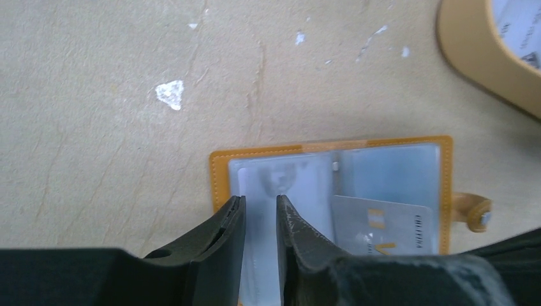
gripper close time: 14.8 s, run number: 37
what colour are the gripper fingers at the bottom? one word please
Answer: black
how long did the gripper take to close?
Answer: 14.8 s
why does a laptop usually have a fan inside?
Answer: it blows hot air out so the chips don't overheat.
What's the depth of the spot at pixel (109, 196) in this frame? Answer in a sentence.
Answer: The camera is 16.4 centimeters from the spot at pixel (109, 196).
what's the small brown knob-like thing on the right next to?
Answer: it's next to the rectangular tray-like thing with the orange-tan rim.
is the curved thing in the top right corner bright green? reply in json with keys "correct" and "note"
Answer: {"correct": false, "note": "the curved thing in the top right corner is tan, not bright green"}
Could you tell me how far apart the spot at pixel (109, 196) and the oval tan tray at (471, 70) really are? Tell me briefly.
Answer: 23.5 centimeters
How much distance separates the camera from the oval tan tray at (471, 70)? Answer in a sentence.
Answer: Its depth is about 16.9 centimeters.
